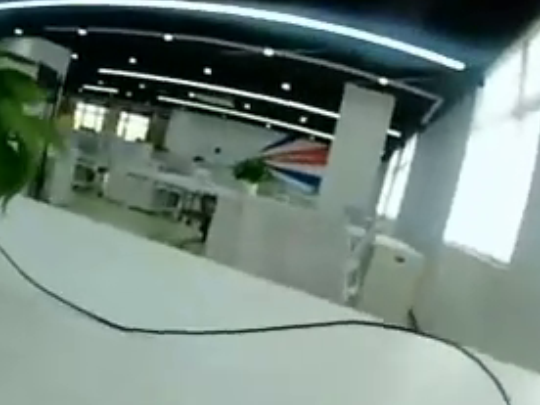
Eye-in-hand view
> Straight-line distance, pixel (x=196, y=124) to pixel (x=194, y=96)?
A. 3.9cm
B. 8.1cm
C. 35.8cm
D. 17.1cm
C.
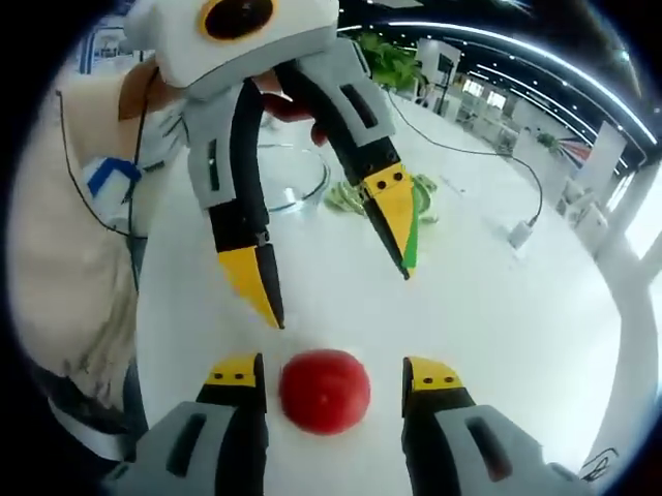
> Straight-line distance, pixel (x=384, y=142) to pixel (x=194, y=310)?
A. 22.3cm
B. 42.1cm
A.
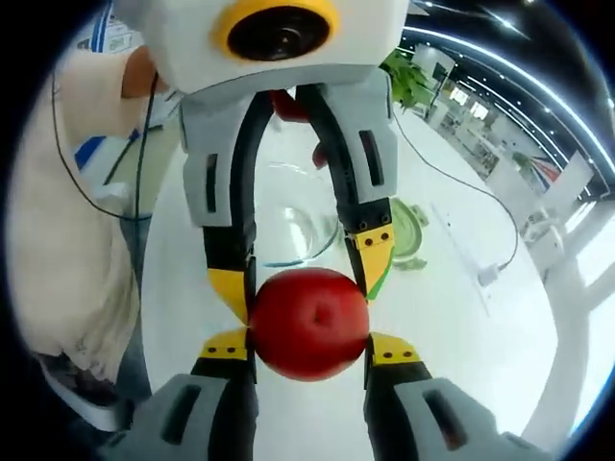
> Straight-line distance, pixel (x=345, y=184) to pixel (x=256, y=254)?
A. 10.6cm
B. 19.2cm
B.
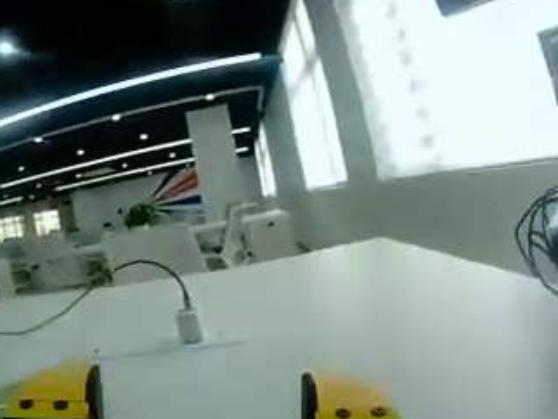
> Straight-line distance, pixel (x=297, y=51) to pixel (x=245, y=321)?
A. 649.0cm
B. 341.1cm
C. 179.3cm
B.
